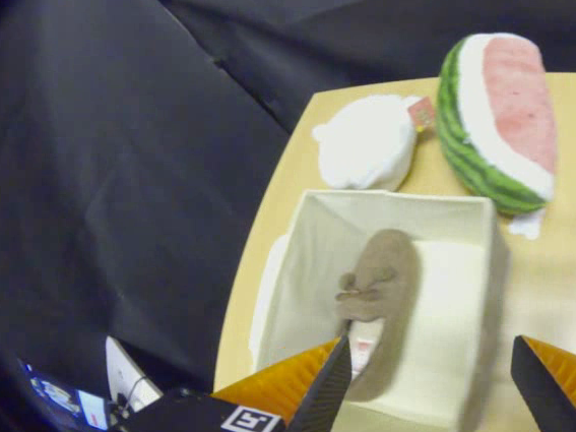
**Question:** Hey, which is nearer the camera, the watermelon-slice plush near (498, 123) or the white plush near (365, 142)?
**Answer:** Going with the watermelon-slice plush.

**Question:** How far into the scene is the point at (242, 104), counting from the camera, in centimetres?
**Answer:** I'd say 90.3 cm.

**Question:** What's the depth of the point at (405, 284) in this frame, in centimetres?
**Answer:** The depth is 32.8 cm.

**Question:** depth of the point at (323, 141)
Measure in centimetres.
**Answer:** I'd estimate 46.5 cm.

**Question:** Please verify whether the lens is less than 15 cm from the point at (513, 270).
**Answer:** No

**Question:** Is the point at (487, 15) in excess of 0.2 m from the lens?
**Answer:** Yes

